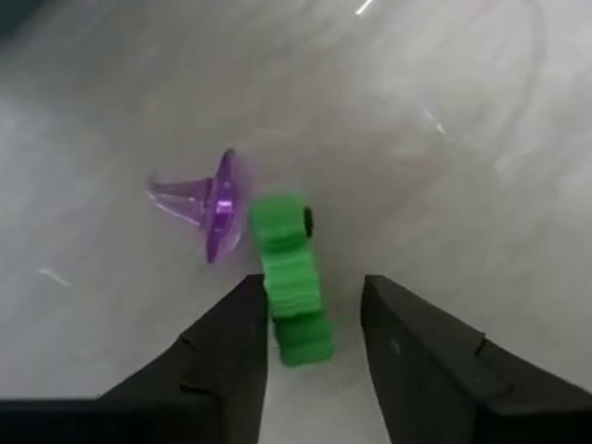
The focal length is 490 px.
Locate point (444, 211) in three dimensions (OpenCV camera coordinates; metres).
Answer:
(0.031, -0.002, 0.104)

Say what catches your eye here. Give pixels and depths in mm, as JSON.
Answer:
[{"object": "purple trinket", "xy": [209, 205], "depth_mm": 103}, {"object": "green trinket", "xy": [291, 278], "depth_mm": 90}]

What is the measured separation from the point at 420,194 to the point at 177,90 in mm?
56

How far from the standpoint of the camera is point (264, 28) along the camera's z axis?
0.100 m

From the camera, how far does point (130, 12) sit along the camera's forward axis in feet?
0.331

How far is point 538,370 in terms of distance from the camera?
6.8cm

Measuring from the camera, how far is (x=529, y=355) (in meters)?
0.107

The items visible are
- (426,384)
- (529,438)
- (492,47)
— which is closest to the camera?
(529,438)

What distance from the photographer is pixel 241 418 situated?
0.067 metres

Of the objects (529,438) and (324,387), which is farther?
(324,387)

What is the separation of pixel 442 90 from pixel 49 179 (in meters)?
0.087

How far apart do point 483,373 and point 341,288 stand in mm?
45

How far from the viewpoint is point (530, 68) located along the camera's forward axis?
10.0 cm

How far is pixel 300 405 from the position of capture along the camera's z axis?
11.1 cm

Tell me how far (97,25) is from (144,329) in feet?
0.221

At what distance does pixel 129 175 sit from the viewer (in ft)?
0.347

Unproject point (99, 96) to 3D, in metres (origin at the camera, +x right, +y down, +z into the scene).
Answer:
(-0.043, -0.027, 0.104)

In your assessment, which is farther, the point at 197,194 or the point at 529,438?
the point at 197,194
